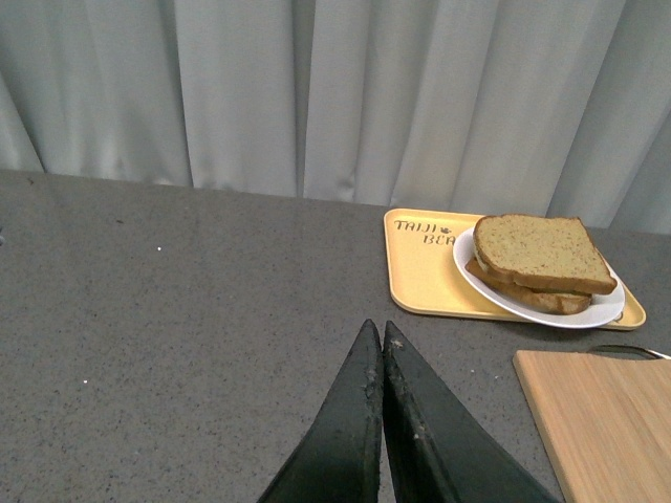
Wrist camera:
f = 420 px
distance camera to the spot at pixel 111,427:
13.6 inches
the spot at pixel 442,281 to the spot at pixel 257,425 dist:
11.6 inches
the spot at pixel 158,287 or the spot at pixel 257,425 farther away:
The spot at pixel 158,287
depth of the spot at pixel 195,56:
22.5 inches
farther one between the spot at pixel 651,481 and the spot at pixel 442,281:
The spot at pixel 442,281
